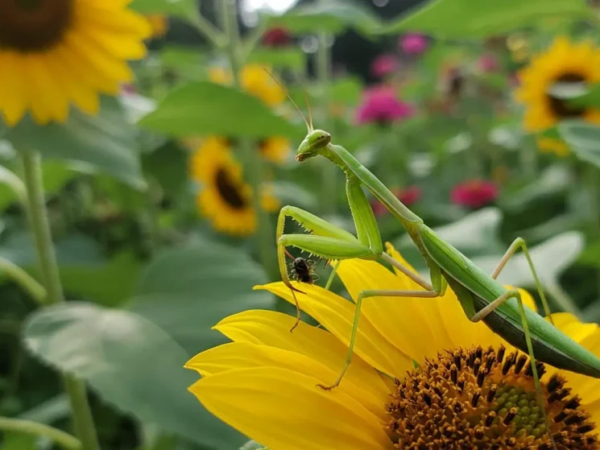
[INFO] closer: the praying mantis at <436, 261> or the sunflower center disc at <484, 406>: The sunflower center disc.
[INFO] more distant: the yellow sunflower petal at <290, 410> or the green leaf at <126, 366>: The green leaf.
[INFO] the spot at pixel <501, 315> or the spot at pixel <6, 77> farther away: The spot at pixel <6, 77>.
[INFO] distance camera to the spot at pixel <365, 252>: 0.21 metres.
